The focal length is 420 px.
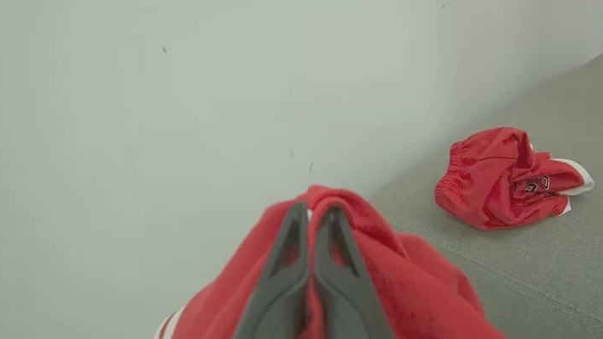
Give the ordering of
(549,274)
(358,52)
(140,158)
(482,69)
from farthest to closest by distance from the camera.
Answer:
1. (482,69)
2. (358,52)
3. (140,158)
4. (549,274)

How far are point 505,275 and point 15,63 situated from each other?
594 mm

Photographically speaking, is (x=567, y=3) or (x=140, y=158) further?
(x=567, y=3)

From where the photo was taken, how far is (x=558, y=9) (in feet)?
3.580

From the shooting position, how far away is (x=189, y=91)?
571 millimetres

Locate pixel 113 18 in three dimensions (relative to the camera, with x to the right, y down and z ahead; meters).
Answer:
(-0.219, -0.177, 0.495)

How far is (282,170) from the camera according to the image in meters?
0.695

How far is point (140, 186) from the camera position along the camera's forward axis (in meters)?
0.561

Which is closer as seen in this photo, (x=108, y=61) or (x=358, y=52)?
(x=108, y=61)

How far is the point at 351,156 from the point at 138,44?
0.417 m

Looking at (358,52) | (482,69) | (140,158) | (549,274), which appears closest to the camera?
(549,274)

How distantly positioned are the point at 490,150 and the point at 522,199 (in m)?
0.076

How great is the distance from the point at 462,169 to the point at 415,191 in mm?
104

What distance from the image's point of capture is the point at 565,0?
1.105 m

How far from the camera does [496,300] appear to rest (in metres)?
0.459

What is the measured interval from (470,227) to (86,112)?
1.629ft

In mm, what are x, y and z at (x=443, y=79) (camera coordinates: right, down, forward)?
(306, -192, 886)

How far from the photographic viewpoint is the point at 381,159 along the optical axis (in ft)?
2.729

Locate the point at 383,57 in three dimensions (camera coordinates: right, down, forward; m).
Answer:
(0.153, -0.206, 0.770)

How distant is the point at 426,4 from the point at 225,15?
0.423 m

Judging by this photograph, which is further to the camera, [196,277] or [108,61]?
[196,277]

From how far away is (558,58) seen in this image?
116.2 centimetres

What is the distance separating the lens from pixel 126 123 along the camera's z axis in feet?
1.744
